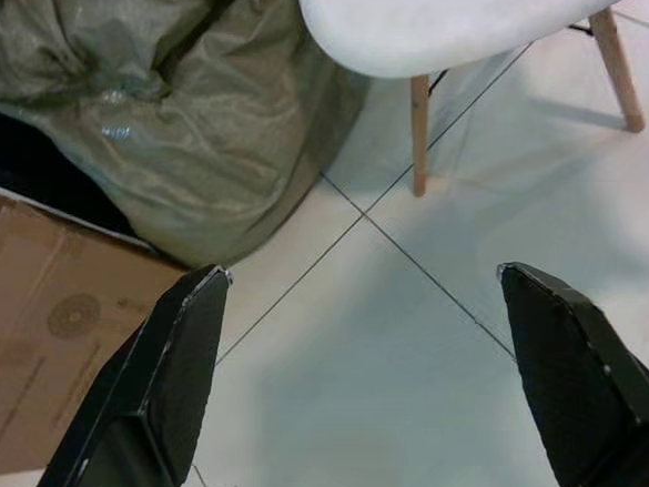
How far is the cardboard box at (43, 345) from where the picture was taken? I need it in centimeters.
74.2

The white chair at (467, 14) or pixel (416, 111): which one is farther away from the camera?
pixel (416, 111)

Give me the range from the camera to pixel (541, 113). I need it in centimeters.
78.2

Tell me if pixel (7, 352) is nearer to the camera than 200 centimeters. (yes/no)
Yes

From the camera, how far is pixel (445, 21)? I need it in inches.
17.4

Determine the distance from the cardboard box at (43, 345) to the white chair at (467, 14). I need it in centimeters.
78.0

